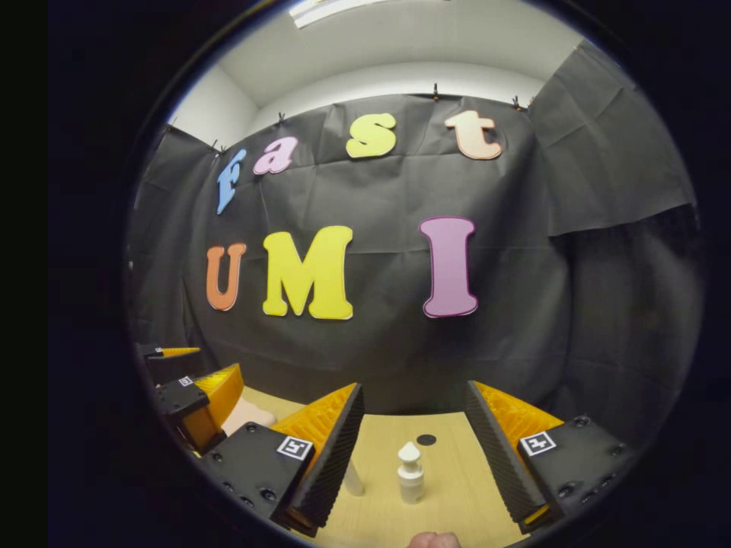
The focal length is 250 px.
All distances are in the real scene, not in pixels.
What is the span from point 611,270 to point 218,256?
123.1 centimetres

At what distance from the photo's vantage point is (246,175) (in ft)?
2.64

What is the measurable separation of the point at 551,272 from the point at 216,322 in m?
1.10

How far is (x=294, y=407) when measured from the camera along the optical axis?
748 mm

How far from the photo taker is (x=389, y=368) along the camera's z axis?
686 millimetres

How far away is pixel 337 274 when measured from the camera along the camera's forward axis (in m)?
0.74

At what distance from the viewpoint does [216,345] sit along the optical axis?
0.74 m

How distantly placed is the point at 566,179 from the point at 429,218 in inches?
18.88

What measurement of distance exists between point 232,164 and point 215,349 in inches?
30.49

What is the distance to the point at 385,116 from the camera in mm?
739

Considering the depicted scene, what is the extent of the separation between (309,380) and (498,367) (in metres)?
0.61

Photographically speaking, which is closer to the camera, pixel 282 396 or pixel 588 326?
pixel 588 326

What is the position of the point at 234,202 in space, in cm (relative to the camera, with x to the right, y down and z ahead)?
(-49.0, -30.4, 79.3)

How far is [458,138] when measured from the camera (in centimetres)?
67.2

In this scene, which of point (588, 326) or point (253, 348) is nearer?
point (588, 326)

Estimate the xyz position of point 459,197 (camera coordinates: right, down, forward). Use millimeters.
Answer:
(263, -260, 664)

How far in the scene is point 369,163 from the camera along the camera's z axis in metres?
0.74

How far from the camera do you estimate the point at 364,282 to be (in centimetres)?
71.8

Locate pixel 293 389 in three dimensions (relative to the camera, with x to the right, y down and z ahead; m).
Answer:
(-0.275, 0.450, 0.778)

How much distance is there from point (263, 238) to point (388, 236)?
42.9 centimetres
